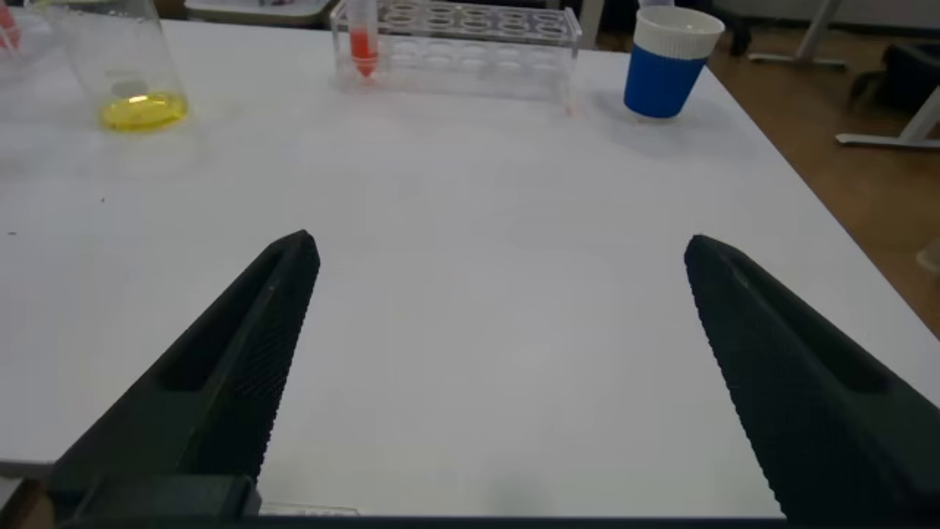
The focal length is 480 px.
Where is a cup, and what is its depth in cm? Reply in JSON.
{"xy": [677, 34], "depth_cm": 41.5}
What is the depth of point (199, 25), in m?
0.609
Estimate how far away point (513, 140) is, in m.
0.446
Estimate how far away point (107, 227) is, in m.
0.330
